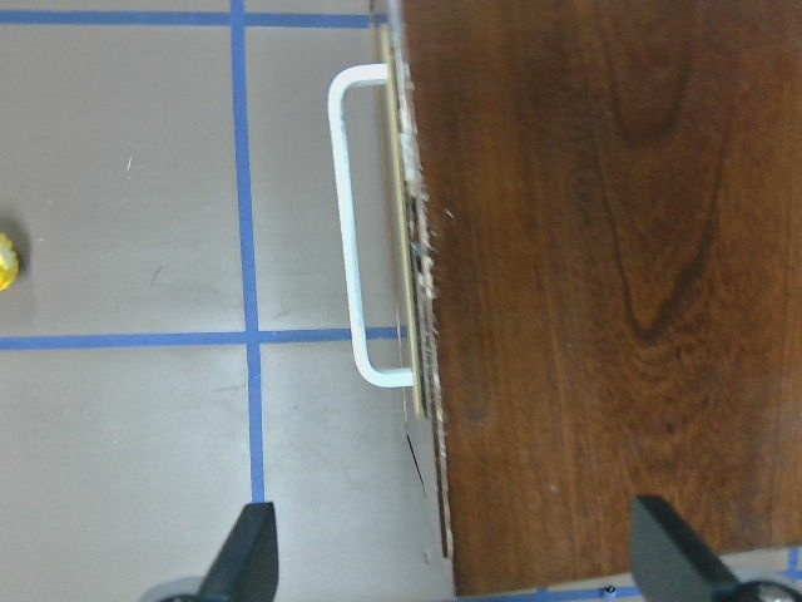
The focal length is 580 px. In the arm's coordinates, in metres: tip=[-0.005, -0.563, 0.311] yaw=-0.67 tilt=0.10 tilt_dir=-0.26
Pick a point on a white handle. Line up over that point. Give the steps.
White handle: pixel (360, 75)
Going straight down, the gripper lands at: (402, 387)
Offset right in the image ≈ -0.020 m
Offset up in the image ≈ 0.163 m
Image right, in the arm's axes = (cos(yaw), sin(yaw)) = (cos(-0.67), sin(-0.67)) = (0.784, -0.621)
Image up, in the arm's axes = (-sin(yaw), cos(yaw)) = (0.621, 0.784)
Move = offset right × image right + offset up × image up = -0.020 × (0.784, -0.621) + 0.163 × (0.621, 0.784) = (0.086, 0.140) m
Target = tip + move = (-0.005, -0.563) + (0.086, 0.140) = (0.081, -0.423) m
Distance to move = √(0.086² + 0.140²) = 0.164 m
Lined up already (within 0.02 m)? 0.164 ≥ 0.02, so no
